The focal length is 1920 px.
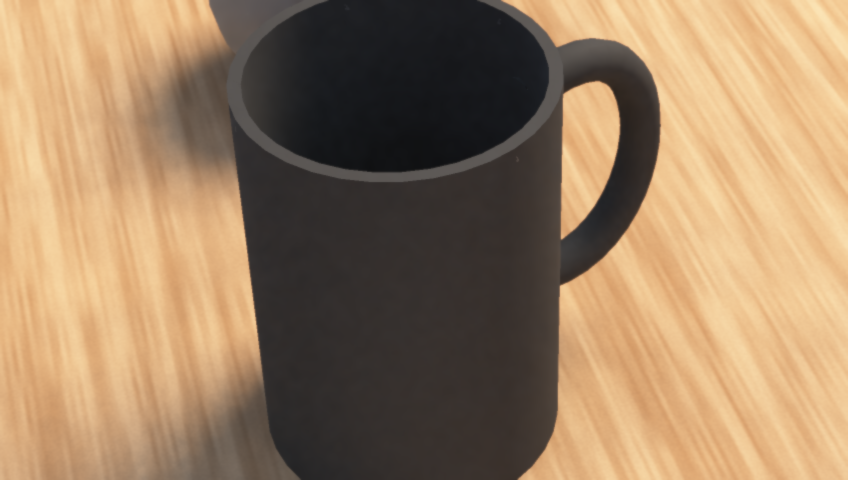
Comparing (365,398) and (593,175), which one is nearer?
(365,398)

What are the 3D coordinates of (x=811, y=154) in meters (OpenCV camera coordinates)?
(0.108, -0.024, 0.537)

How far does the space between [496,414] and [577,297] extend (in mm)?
74

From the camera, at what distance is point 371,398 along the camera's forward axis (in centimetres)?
41.9

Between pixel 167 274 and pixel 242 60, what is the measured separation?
0.370 feet

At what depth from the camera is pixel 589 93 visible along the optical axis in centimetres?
56.1

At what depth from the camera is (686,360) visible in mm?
477

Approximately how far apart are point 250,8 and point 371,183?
15.7 cm

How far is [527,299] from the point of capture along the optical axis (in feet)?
1.362

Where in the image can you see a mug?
(419, 261)

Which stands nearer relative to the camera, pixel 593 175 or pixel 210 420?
pixel 210 420

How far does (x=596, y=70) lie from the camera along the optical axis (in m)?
0.431

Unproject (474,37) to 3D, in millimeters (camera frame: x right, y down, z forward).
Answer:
(11, -45, 431)

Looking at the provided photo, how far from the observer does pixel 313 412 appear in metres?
0.430

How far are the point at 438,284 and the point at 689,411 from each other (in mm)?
97

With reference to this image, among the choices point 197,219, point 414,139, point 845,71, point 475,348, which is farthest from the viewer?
point 845,71

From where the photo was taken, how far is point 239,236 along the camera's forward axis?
1.701 ft

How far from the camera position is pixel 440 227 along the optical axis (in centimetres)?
38.7
